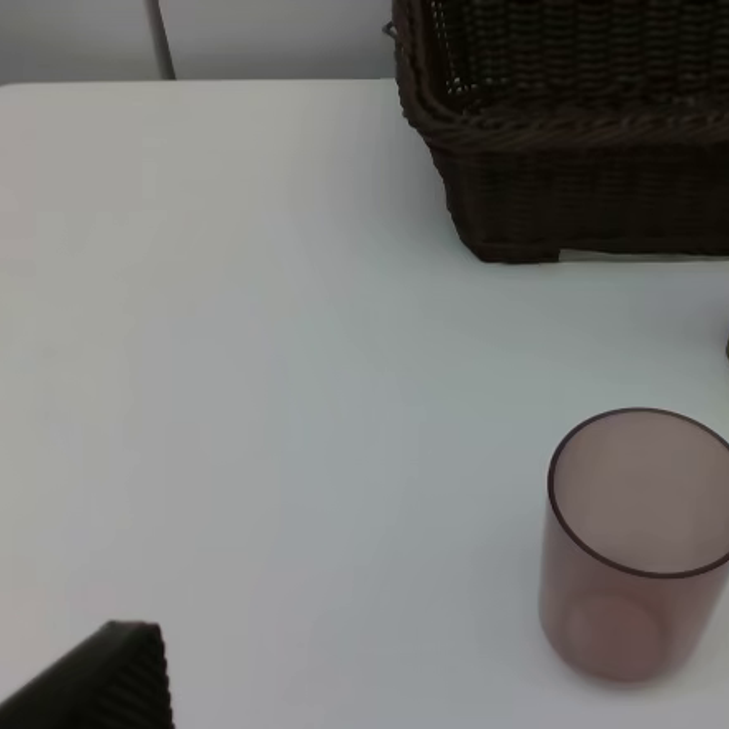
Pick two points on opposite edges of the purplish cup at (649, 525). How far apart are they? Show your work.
Physical size ≈ 10.1 cm
Edges: (638, 682), (658, 410)
Apparent size = √((658 − 638)² + (682 − 410)²) = 273 px
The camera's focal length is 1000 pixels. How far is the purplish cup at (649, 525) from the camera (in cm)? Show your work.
Distance = focal length × physical size / apparent size = 1000 × 10.1 / 273 = 37.0 cm
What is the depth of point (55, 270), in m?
0.523
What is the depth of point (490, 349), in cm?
49.5
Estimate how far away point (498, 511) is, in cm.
43.1
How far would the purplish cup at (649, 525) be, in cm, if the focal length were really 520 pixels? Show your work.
Distance = focal length × physical size / apparent size = 520 × 10.1 / 273 = 19.2 cm
